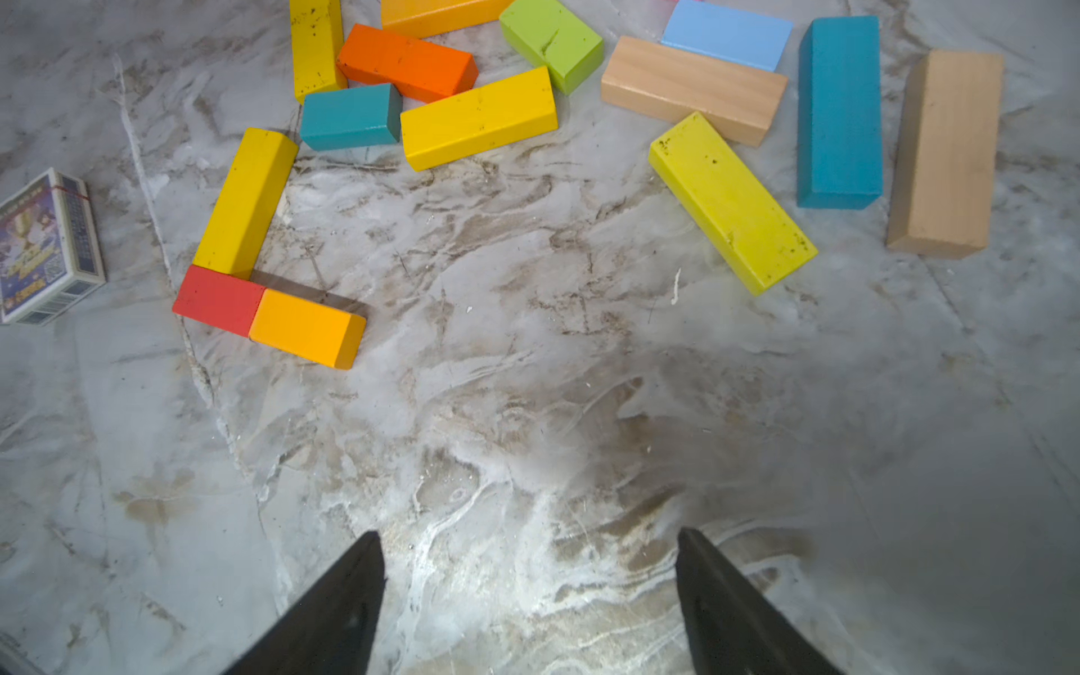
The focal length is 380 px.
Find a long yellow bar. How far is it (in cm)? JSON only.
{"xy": [500, 113], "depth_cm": 21.3}
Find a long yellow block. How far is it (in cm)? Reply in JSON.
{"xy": [763, 244], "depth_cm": 17.6}
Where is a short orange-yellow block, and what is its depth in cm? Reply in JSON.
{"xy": [301, 327], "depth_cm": 21.2}
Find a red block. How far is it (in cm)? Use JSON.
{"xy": [219, 298], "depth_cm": 22.5}
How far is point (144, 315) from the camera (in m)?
0.253
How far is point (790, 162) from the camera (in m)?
0.195
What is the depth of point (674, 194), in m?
0.202
